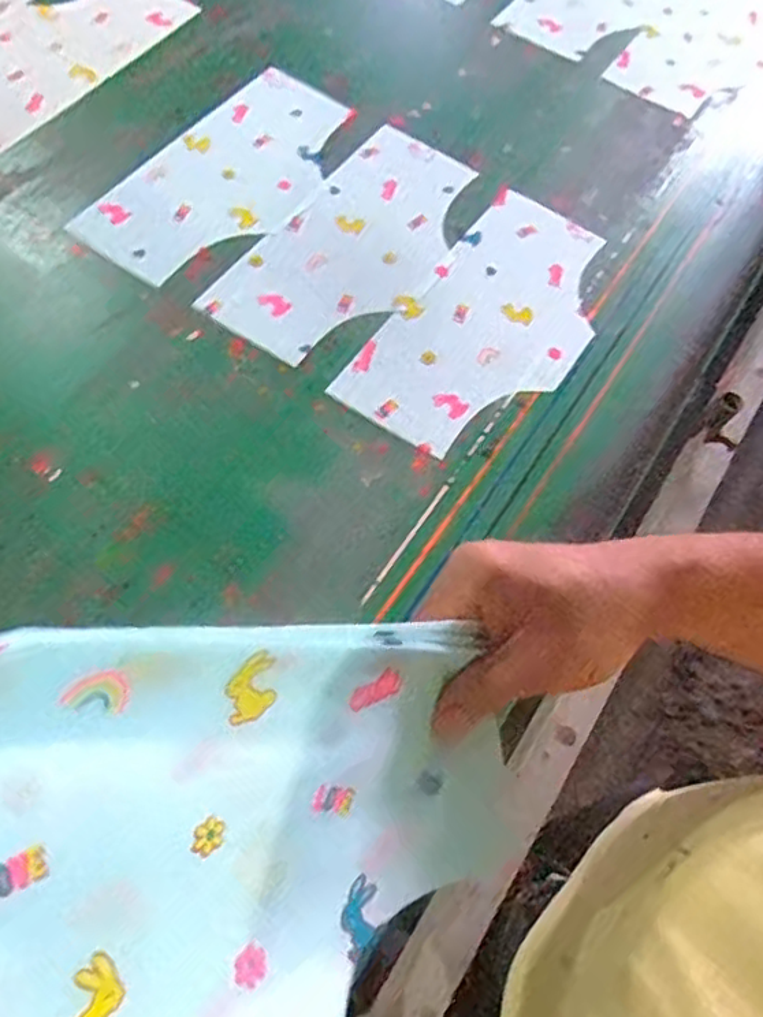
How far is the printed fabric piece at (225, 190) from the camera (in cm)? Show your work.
Edges: (114, 265), (333, 100)
Real span ~ 27.0 cm
Span in the image = sqrt((333 - 114)**2 + (265 - 100)**2) = 274 px
Focal length ~ 760 px
Distance = focal length * real span / span in the image = 760 * 27.0 / 274 = 74.9 cm
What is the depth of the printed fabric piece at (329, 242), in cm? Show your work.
Edges: (256, 346), (456, 160)
Real span ~ 25.8 cm
Span in the image = sqrt((456 - 256)**2 + (346 - 160)**2) = 273 px
Distance = focal length * real span / span in the image = 760 * 25.8 / 273 = 71.8 cm
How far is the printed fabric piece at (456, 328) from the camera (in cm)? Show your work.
Edges: (582, 227), (394, 436)
Real span ~ 25.4 cm
Span in the image = sqrt((582 - 394)**2 + (436 - 227)**2) = 281 px
Distance = focal length * real span / span in the image = 760 * 25.4 / 281 = 68.7 cm
